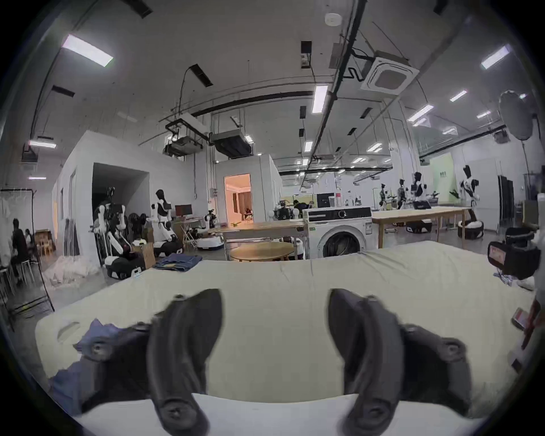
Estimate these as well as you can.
Relative to the camera, the point at (408, 156) sits at a depth of 15.3 feet.
In this photo, of the point at (345, 262) and the point at (248, 235), the more distant one is the point at (248, 235).
The distance between the lens and the point at (273, 272) is 2.6 feet.
The z-distance from the camera to the point at (168, 171) is 15.3 feet.
Looking at the point at (251, 233) and the point at (292, 289), the camera sits closer to the point at (292, 289).
